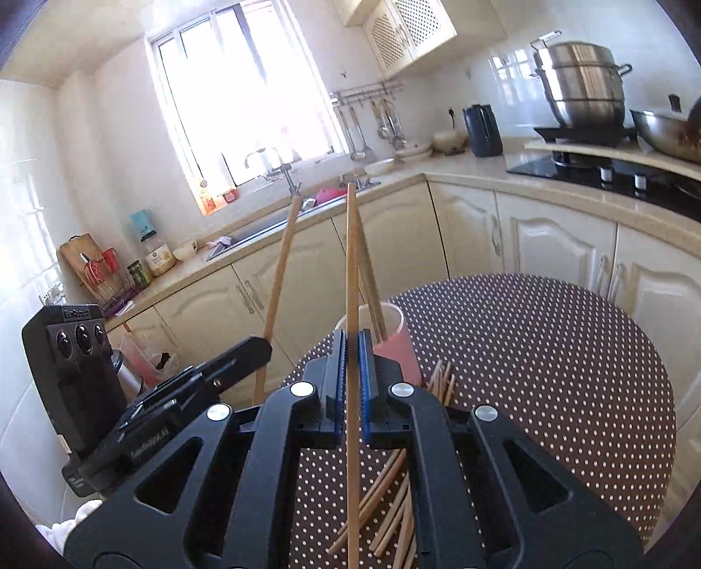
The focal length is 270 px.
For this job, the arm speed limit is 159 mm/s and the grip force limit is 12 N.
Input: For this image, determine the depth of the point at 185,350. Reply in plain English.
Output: 103.4 cm or so.
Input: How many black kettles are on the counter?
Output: There is one black kettle on the counter.
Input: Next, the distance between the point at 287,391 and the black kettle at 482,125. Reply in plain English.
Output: Best guess: 117.5 cm.
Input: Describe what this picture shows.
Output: A gripper holds a thin wooden stick over a table with a dark polka-dot cloth, a pink cup and more sticks, in a kitchen with cream cabinets, a sink and a stove.
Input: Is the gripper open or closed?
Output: Nearly closed, around a wooden stick
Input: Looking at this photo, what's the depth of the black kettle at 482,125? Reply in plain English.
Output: Estimated at 89.7 cm.
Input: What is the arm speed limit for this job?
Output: 159 mm/s
